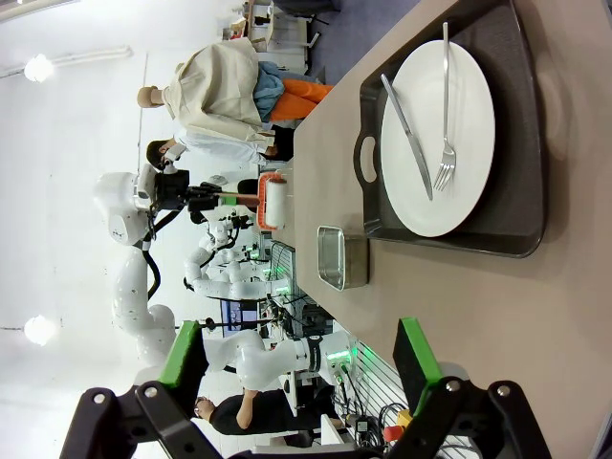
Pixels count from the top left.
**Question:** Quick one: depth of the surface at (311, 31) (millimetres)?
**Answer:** That's 3977 millimetres.

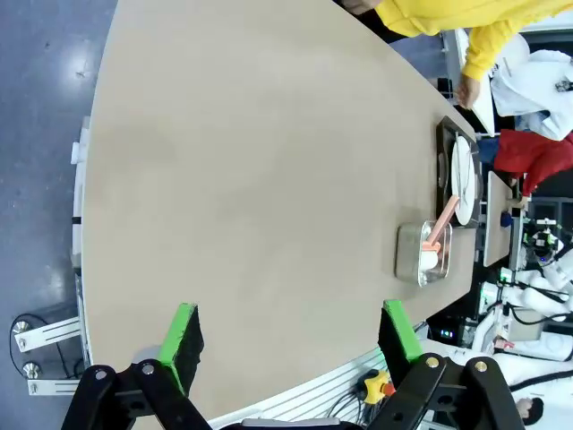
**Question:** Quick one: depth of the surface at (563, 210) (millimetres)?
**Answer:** That's 2807 millimetres.

